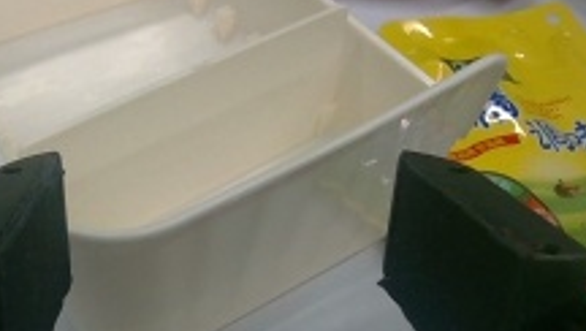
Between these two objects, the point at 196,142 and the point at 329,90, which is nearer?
the point at 196,142

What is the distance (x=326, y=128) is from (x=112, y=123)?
0.106m

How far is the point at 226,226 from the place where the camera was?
12.7 cm

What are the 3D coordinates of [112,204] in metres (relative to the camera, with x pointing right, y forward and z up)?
(-0.062, 0.195, -0.013)

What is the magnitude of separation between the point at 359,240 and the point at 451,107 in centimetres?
6.4

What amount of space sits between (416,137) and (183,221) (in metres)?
0.071

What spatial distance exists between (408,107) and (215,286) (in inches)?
2.55

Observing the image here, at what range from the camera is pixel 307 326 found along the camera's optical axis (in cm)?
20.0

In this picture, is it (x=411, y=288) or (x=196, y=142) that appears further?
(x=196, y=142)

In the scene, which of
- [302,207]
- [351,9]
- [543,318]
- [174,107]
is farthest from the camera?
[351,9]

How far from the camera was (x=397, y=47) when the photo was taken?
0.969ft

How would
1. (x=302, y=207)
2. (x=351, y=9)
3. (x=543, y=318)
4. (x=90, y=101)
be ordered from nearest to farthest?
(x=543, y=318) → (x=302, y=207) → (x=90, y=101) → (x=351, y=9)

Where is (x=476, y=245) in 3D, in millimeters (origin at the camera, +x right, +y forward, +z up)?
(26, 89, -12)

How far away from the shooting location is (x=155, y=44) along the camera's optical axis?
11.31 inches

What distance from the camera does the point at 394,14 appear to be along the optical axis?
1.117 ft

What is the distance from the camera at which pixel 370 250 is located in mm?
227

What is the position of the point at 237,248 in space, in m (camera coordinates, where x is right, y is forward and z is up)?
(-0.014, 0.141, -0.020)

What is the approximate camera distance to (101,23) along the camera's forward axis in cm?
29.2

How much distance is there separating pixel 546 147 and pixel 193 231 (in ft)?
0.593

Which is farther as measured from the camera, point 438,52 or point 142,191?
point 438,52

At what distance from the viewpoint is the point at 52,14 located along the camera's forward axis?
11.01 inches

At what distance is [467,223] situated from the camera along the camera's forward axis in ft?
0.298
